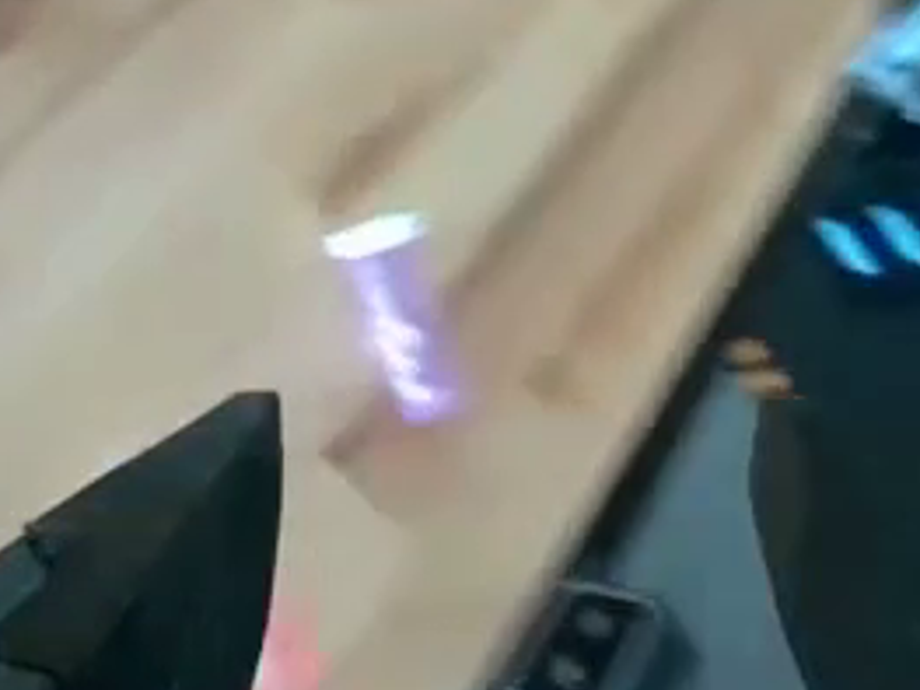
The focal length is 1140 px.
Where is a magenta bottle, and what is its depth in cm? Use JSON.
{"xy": [400, 316], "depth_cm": 37.2}
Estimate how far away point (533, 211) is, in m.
0.416
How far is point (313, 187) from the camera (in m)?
0.367
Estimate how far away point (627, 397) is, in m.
0.426
